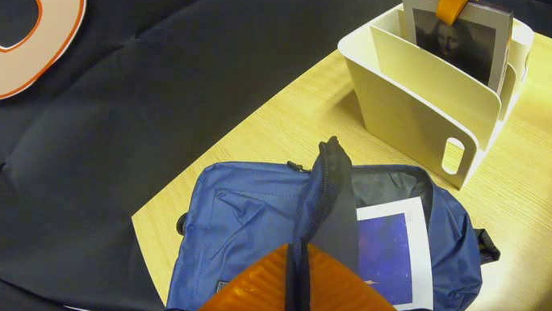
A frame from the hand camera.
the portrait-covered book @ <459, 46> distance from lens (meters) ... 0.256
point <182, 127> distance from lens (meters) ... 0.508
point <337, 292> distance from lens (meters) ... 0.092
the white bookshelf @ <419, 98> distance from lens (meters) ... 0.260
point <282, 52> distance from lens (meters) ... 0.524
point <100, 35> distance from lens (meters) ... 0.273
